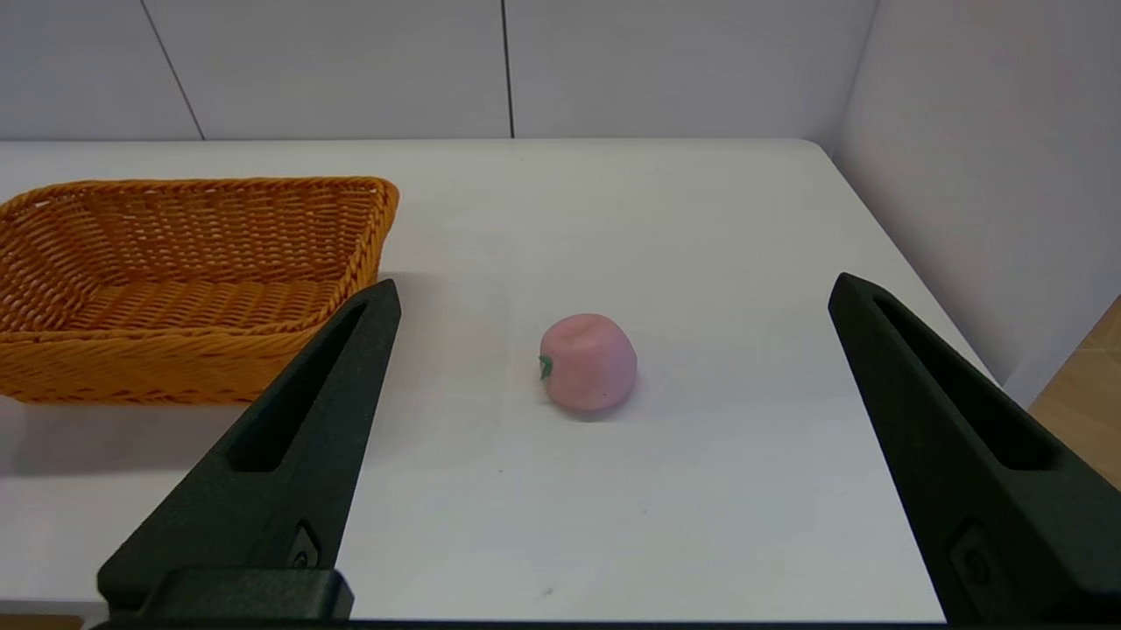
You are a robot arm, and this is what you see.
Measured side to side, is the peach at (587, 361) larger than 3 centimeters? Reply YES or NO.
YES

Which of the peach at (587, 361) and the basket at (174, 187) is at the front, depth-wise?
the peach

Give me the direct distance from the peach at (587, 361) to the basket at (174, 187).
~34.4 centimeters

